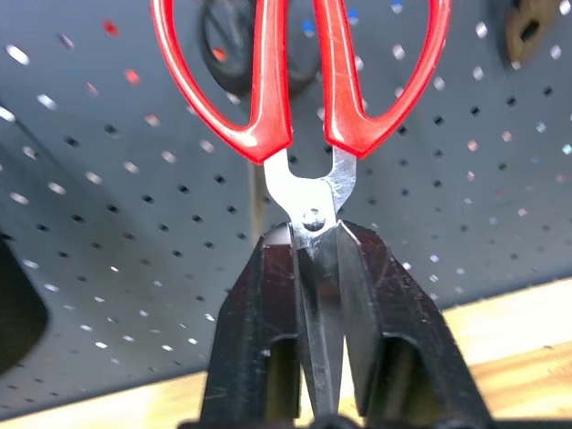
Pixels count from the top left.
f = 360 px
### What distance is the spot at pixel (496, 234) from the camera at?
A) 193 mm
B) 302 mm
B

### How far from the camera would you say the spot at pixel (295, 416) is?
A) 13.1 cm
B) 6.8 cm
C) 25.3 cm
B

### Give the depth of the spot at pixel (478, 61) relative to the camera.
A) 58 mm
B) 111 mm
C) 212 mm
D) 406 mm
C

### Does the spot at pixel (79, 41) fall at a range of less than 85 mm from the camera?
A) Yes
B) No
B

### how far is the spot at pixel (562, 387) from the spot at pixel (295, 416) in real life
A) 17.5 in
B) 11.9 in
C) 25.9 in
B

